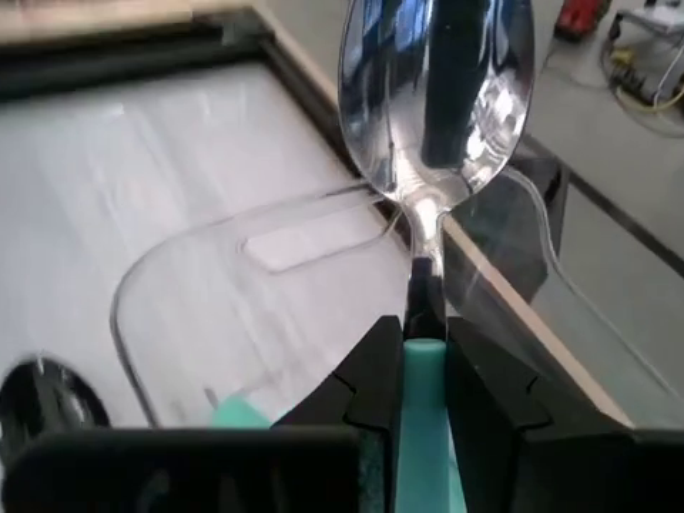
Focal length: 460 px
<question>Can you tell how far the silver spoon @ (436,86) is from the camera?</question>
<answer>Its depth is about 10.0 cm.</answer>
<question>Can you tell how far the point at (559,436) is from the camera?</question>
<answer>Its depth is about 5.4 cm.</answer>
<question>Can you tell how far the point at (458,376) is from the camera?</question>
<answer>Its depth is about 8.5 cm.</answer>
<question>Can you tell how far the point at (644,70) is from the camera?</question>
<answer>Its depth is about 224.1 cm.</answer>
<question>Can you tell how far the point at (396,265) is from the camera?</question>
<answer>Its depth is about 30.8 cm.</answer>
<question>Can you tell how far the point at (93,158) is from the camera?</question>
<answer>Its depth is about 35.0 cm.</answer>
<question>What's the camera depth reading for the point at (485,385)?</question>
<answer>The point at (485,385) sits about 7.0 cm away.</answer>
